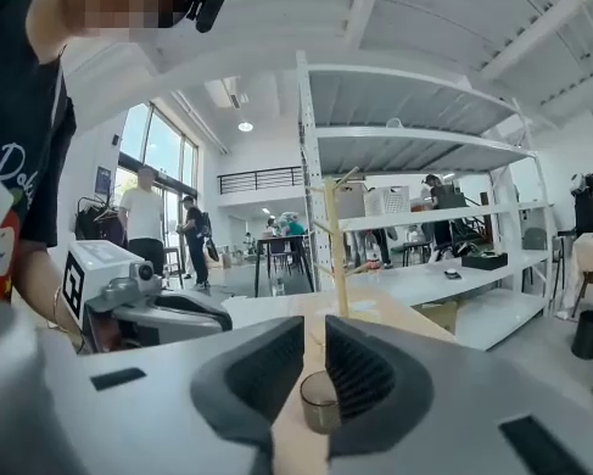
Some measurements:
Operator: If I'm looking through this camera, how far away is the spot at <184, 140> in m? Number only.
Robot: 5.0
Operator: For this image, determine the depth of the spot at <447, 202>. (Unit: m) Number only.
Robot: 0.8
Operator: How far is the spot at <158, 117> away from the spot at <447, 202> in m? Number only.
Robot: 6.2
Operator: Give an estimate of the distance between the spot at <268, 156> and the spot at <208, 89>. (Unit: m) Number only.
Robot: 2.9
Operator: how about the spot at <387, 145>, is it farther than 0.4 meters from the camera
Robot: Yes.
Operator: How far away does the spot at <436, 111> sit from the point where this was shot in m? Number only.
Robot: 1.0
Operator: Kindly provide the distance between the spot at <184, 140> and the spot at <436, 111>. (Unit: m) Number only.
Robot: 6.5
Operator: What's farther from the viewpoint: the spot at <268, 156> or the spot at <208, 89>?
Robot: spot at <268, 156>
